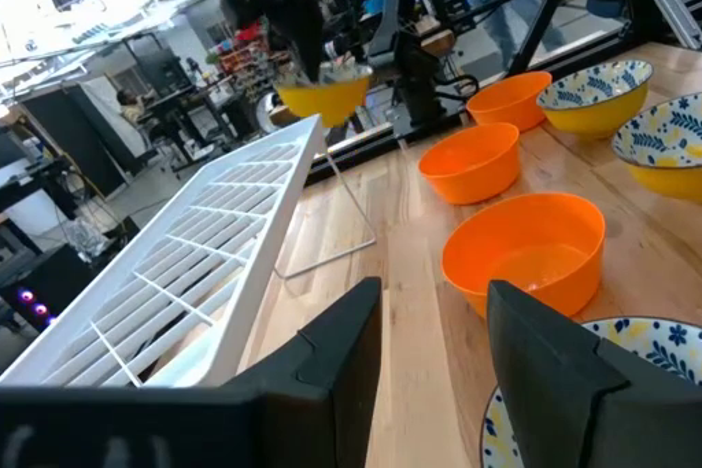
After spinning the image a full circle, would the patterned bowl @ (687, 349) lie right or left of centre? right
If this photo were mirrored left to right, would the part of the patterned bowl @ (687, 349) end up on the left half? yes
